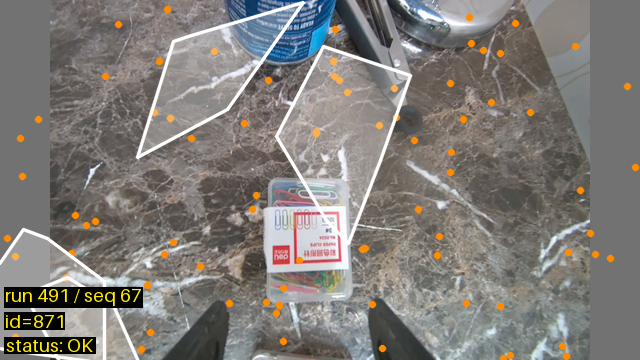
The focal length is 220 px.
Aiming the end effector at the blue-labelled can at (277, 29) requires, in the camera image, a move up.
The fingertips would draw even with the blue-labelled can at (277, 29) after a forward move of 109 mm.
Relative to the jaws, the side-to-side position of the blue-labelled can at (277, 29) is 15 mm left.
